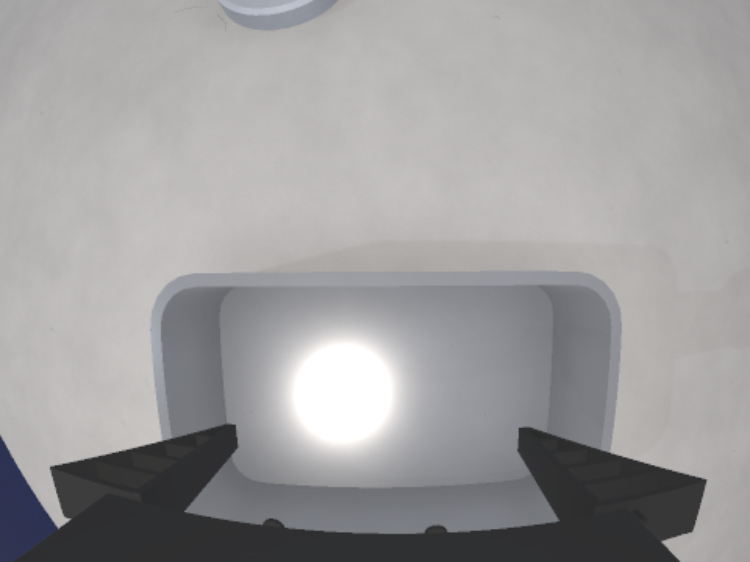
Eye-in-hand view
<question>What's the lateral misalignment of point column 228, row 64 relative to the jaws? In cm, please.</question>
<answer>left by 9.4 cm</answer>
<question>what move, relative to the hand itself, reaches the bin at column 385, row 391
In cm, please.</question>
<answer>right by 0.2 cm; up by 0.3 cm; forward by 6.5 cm</answer>
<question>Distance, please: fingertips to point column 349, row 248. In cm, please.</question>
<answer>about 10.4 cm</answer>
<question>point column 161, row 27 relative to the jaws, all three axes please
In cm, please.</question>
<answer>left by 15.2 cm; up by 23.3 cm; forward by 6.2 cm</answer>
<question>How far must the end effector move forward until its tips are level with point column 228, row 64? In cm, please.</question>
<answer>about 6.4 cm</answer>
